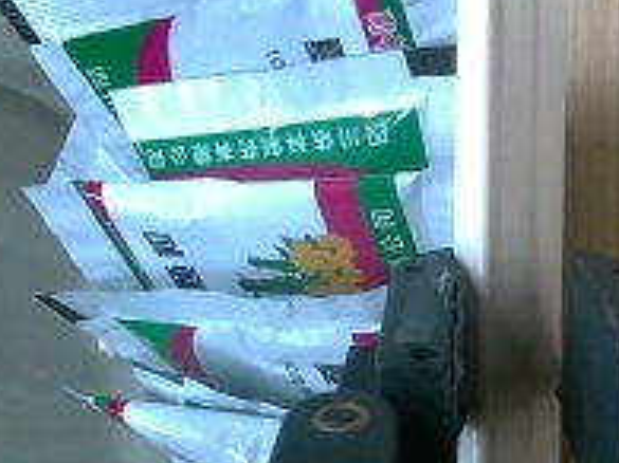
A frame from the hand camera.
Estimate the true distance between the point at (192, 172) and the point at (315, 42). I need it in cm. Answer in a sentence. Taking depth into account, the point at (192, 172) and the point at (315, 42) are 3.5 centimeters apart.
the point at (258, 337) vs the point at (96, 432), which is further away
Answer in a sentence. Of the point at (258, 337) and the point at (96, 432), the camera is farther from the point at (96, 432).
quick q: the point at (315, 42) farther from cam than the point at (109, 122)? No
Need depth of the point at (604, 325) from the camera. I need it in cm. Answer in a sentence. The depth of the point at (604, 325) is 7.8 centimeters.
Does the point at (192, 172) lie beyond 5.7 centimeters of the camera? Yes
Find the distance between the point at (287, 286) and the camera. I need it in cm. Answer in a sentence. The point at (287, 286) lies at roughly 11.2 centimeters from the camera.
